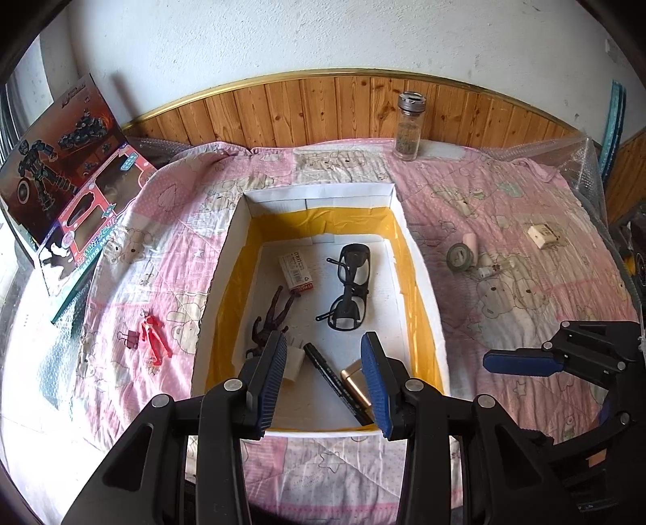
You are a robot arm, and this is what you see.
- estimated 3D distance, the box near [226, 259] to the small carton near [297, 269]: 12.6 centimeters
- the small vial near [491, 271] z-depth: 36.8 centimeters
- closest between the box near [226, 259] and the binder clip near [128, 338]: the box
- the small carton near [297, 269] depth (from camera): 38.4 centimeters
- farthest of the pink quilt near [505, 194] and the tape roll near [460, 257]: the pink quilt
